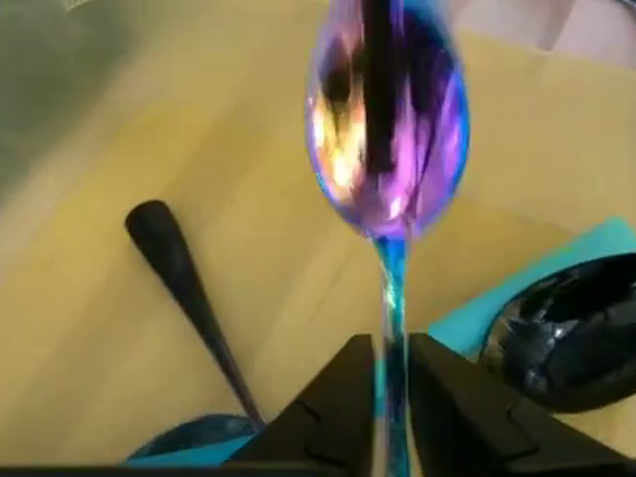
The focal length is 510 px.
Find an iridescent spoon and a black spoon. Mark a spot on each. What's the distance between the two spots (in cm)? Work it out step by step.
Iridescent spoon: pixel (387, 106), depth ≈ 9.0 cm
Black spoon: pixel (605, 325), depth ≈ 13.0 cm
Difference in the image plane ≈ 7.3 cm
Depth difference = 13.0 - 9.0 = 4.0 cm
Total distance = √(difference in the image plane² + depth difference²) = √(7.3² + 4.0²) = 8.3 cm
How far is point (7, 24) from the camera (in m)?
0.200
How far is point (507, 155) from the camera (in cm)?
20.6
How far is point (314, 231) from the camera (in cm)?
20.1
